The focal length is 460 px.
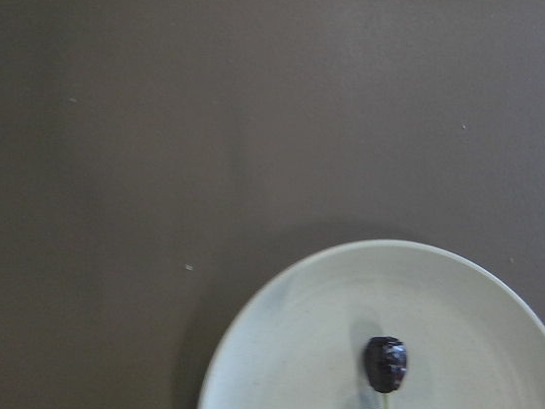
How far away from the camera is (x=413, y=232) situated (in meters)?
0.263

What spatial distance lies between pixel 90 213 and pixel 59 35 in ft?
0.335

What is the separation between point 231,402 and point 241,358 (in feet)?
0.075

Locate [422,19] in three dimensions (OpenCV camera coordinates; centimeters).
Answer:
(9.1, -11.3, 27.7)

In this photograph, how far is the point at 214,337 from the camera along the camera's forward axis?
0.809 ft

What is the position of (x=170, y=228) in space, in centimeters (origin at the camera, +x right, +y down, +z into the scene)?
(-5.6, 1.3, 25.1)

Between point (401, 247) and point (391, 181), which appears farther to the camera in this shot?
point (391, 181)

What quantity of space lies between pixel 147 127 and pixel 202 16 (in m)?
0.073

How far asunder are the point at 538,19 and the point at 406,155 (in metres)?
0.126

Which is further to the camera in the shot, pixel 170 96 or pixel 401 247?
pixel 170 96

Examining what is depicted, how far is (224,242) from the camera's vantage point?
0.253 meters

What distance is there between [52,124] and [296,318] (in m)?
0.169

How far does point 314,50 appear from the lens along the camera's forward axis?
0.884ft

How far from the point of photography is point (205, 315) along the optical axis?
24.8 centimetres

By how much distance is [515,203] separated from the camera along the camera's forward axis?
0.269 meters

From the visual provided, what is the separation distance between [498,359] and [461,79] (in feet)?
0.534

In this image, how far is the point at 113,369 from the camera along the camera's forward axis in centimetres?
24.1

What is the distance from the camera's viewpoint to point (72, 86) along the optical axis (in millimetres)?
256

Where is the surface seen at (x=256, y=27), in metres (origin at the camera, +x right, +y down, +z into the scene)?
(-0.009, -0.104, 0.268)

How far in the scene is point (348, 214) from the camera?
261 mm
